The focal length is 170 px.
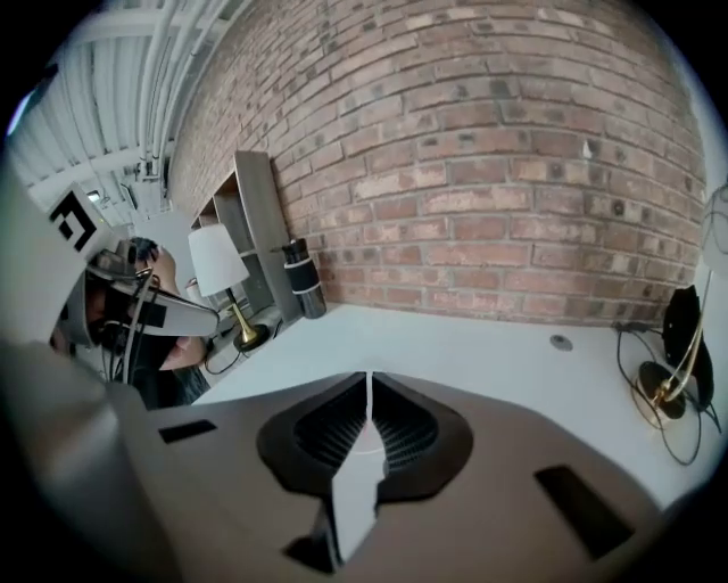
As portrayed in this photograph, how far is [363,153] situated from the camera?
0.353 meters

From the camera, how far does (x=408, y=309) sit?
1.595ft

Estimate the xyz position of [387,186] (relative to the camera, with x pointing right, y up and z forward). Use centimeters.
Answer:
(4.5, 24.3, 36.8)

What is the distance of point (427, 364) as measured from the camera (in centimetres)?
31.6

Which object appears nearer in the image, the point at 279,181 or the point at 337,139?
the point at 337,139

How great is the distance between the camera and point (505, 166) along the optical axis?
237mm

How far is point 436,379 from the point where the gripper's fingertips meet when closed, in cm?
24.4

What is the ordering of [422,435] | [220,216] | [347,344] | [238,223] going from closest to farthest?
[422,435] → [347,344] → [220,216] → [238,223]

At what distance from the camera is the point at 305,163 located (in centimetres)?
43.2

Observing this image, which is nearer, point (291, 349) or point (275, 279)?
point (291, 349)

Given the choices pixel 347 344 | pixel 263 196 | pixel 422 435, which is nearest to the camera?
pixel 422 435

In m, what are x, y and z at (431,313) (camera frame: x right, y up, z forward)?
(0.176, -0.067, 0.456)

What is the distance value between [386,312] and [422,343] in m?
0.164

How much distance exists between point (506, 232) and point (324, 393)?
41.2cm

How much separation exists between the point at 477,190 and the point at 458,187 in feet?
0.124

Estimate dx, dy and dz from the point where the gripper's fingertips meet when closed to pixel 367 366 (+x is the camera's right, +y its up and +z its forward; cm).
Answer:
(0.7, -10.8, 23.5)

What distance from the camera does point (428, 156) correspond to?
0.977 feet

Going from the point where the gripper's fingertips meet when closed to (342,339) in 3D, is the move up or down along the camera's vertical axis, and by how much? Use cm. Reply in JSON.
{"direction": "down", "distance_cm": 7.8}

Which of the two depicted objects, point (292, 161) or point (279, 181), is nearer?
point (292, 161)

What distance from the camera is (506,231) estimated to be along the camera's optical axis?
0.290 metres

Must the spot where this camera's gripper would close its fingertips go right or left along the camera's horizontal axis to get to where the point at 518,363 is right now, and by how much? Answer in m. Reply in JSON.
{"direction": "right", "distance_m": 0.297}

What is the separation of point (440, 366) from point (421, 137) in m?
0.472

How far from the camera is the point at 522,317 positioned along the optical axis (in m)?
0.335

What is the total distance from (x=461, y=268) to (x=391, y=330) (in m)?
0.228

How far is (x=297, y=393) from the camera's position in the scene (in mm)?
68

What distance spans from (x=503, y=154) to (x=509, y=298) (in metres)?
0.312

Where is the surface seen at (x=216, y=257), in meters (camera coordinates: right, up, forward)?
(-0.407, 0.085, 0.371)
